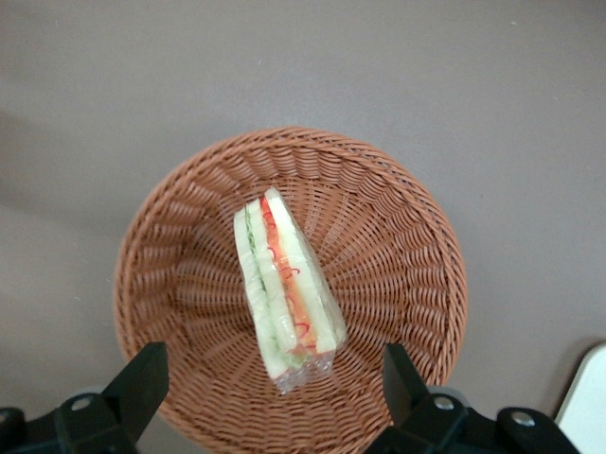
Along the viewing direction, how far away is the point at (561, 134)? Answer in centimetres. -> 34.4 centimetres
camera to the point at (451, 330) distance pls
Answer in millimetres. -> 301 millimetres
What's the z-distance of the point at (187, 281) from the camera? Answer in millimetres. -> 343 millimetres
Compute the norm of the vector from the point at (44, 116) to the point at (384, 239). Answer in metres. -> 0.334 metres
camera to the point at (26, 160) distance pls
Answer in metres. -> 0.340 metres
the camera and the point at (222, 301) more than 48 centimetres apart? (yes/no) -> no
